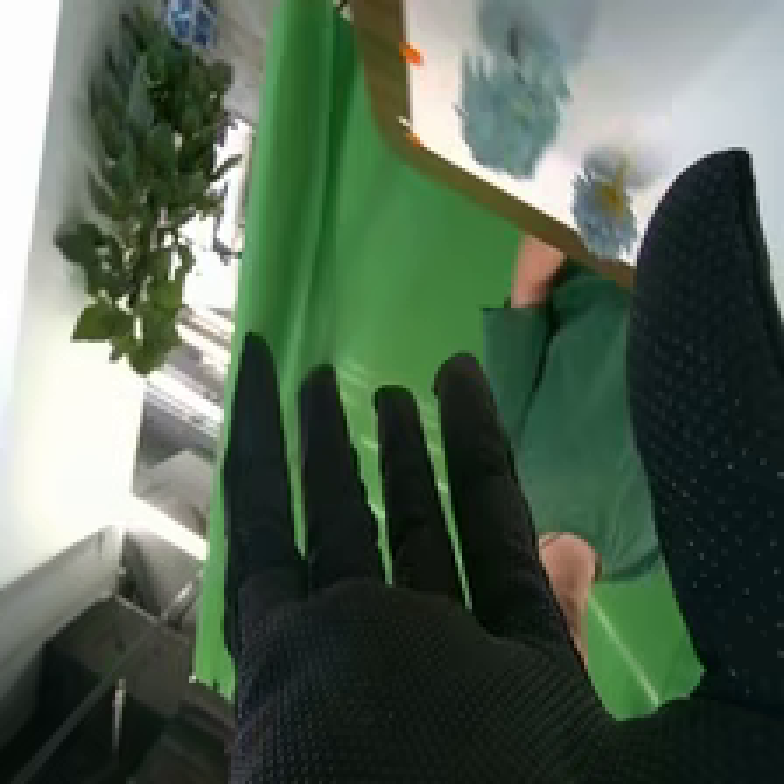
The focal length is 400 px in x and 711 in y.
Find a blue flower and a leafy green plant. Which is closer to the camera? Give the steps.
Blue flower: at (607, 218), depth ≈ 21.0 cm
Leafy green plant: at (159, 117), depth ≈ 264.4 cm
Depths: 21.0 < 264.4
Closer: blue flower
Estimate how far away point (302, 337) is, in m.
1.294
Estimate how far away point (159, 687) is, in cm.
285.9
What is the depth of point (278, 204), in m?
1.279
